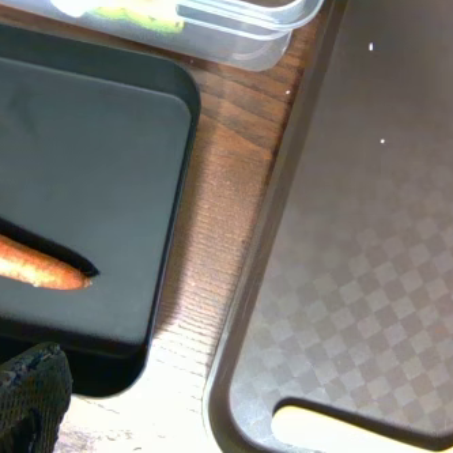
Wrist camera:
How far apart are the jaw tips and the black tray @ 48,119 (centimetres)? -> 24.2 centimetres
